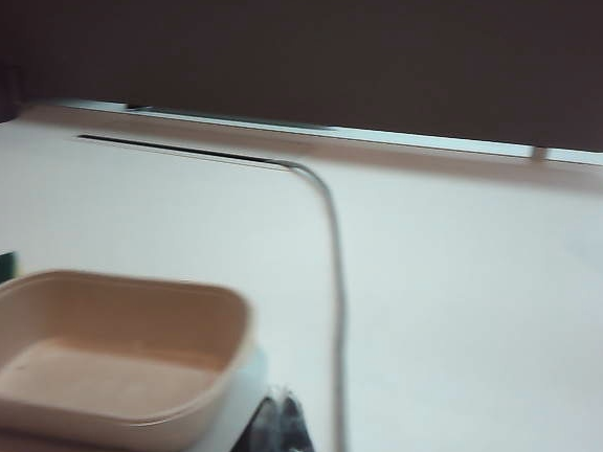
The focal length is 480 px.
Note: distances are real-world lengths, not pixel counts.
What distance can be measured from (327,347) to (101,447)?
0.146 m

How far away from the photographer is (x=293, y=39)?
646 mm

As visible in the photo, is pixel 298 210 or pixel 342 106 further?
pixel 342 106

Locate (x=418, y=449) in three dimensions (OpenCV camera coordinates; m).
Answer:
(0.063, 0.121, 0.257)

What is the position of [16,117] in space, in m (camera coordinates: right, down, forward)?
(-0.488, -0.186, 0.839)

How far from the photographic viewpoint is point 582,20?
0.490m

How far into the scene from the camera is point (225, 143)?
2.299 feet

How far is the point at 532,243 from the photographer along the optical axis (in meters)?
0.426

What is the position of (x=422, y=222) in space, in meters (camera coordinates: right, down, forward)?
(0.121, -0.004, 0.471)

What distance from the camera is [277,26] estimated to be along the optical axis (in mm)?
646

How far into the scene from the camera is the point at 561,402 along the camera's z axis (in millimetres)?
277

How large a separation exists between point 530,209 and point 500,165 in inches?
4.58

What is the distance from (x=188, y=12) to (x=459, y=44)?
383 millimetres

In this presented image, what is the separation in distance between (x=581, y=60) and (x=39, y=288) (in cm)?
56.3

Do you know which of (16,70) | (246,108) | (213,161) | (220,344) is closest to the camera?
(220,344)

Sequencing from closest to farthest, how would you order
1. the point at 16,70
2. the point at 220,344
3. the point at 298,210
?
the point at 220,344, the point at 298,210, the point at 16,70

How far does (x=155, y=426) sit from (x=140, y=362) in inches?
3.27

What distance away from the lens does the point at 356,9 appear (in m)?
0.587

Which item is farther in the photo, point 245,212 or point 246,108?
point 246,108

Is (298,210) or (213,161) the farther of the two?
(213,161)

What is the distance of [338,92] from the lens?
25.90 inches

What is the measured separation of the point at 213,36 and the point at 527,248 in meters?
0.522

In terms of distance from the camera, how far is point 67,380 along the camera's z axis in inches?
12.33
